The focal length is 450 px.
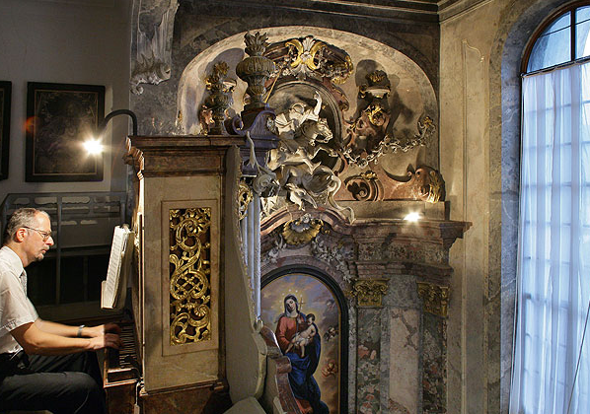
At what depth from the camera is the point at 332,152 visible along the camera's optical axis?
5.24 m

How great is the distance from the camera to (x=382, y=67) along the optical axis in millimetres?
5331

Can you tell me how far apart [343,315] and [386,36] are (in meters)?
3.20

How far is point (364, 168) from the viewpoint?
17.7 feet

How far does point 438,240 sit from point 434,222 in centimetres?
19

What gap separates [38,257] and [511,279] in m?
4.02

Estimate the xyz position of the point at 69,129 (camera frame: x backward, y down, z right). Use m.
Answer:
(-4.94, -0.87, -2.53)

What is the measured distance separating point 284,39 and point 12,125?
3079mm

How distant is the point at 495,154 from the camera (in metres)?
4.48

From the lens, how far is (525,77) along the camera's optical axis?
4.36m

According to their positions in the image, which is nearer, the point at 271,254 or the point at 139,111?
the point at 139,111

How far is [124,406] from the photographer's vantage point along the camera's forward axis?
1.66 meters

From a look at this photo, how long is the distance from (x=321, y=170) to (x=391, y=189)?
1.04m

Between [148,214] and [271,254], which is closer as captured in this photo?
[148,214]

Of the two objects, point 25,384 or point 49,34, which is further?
point 49,34

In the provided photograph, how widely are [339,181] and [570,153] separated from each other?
6.95 feet

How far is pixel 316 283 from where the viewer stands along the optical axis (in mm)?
5306

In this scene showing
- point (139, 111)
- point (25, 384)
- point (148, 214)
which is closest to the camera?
point (148, 214)

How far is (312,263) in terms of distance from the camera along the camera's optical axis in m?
5.27

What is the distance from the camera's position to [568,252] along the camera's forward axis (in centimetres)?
394

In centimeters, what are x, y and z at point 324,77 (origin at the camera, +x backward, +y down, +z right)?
(-512, -146, 32)

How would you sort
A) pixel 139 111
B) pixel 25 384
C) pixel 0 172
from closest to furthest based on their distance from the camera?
pixel 25 384
pixel 139 111
pixel 0 172

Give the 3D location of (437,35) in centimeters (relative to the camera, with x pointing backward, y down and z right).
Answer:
(-513, -191, 158)
